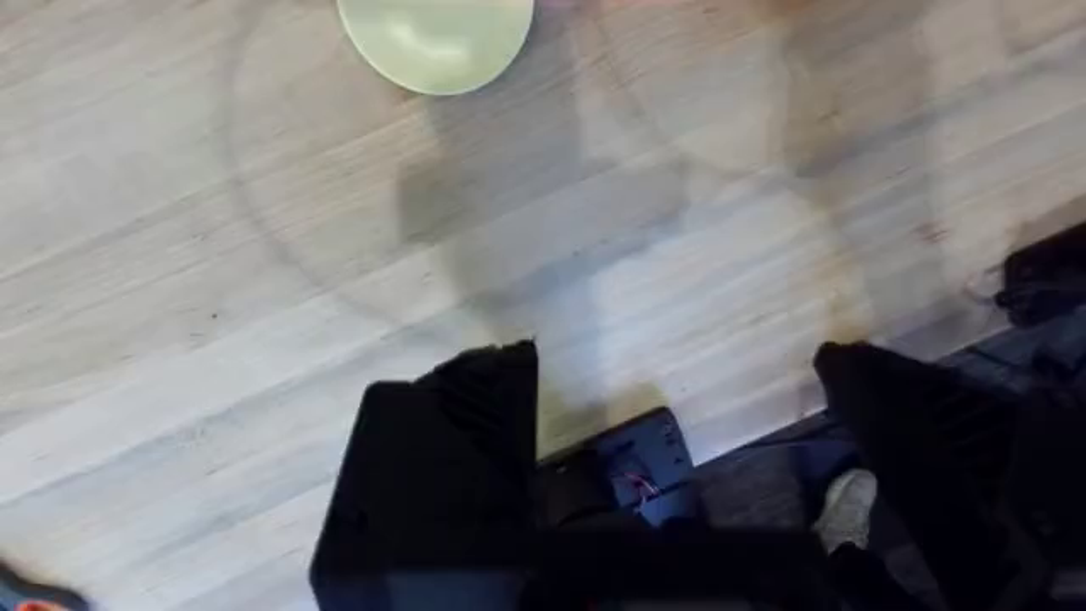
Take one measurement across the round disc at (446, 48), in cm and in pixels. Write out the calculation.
Real span ~ 10.0 cm
Opposite edges: (355, 48), (521, 48)
Apparent span = 521 - 355 = 166 px
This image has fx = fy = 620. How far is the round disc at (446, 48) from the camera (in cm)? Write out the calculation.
Depth = focal length * real span / apparent span = 620 * 10.0 / 166 = 37.3 cm
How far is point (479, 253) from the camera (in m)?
0.43
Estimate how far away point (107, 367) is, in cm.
42.1
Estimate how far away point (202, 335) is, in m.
0.42
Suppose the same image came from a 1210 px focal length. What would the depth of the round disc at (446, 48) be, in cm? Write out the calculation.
Depth = focal length * real span / apparent span = 1210 * 10.0 / 166 = 72.9 cm
